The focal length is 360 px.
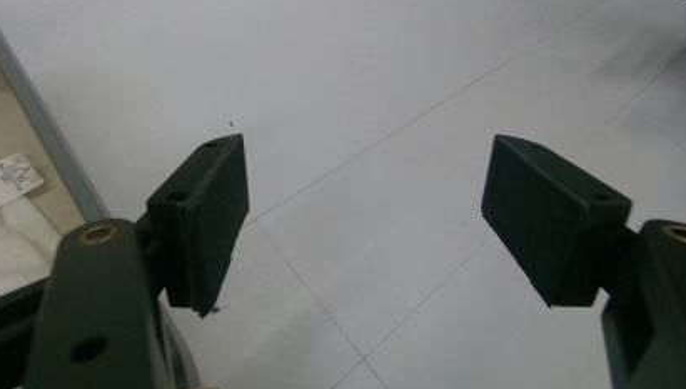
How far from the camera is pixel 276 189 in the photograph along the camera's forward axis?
0.703 ft

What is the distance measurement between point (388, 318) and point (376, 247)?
0.04m

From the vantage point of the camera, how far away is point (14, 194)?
0.18m

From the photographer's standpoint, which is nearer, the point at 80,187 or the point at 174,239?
the point at 174,239

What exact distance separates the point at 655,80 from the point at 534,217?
1.156 ft

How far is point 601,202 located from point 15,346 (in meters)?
0.11

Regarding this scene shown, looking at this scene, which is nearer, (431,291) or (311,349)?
(311,349)

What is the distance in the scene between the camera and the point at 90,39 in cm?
25.0

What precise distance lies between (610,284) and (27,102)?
0.27 m

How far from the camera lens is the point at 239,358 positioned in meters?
0.17

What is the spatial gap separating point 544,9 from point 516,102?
0.15 meters

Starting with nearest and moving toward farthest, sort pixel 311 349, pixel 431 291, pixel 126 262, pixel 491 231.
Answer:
pixel 126 262
pixel 311 349
pixel 431 291
pixel 491 231

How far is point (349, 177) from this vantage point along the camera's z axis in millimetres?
227

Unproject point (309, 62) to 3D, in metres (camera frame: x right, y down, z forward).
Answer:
(-0.025, -0.099, 0.273)

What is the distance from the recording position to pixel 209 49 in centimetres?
26.3

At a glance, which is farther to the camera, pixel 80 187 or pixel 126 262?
pixel 80 187

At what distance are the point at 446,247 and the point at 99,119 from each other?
0.22 metres

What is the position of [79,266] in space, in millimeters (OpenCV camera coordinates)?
(-48, 13, 65)

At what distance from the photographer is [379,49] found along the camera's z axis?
0.29 meters

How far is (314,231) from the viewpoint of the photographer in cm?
20.5

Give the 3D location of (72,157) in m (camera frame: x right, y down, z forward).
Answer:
(-0.149, -0.020, 0.199)

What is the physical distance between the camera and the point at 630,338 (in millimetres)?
67

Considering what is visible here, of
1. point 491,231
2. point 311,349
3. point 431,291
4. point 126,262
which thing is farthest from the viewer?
point 491,231
